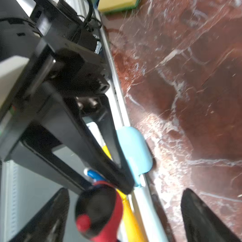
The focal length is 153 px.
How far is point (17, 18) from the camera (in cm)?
12.6
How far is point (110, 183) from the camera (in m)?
0.102
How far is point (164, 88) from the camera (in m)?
0.270
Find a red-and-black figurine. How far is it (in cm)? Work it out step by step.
Pixel: (97, 209)
Edges: (74, 210), (123, 210)
Span in pixels = 123 − 74 = 49 px
Actual span ≈ 2.7 cm
Distance = focal length × actual span ÷ span in pixels = 153 × 2.7 ÷ 49 = 8.4 cm
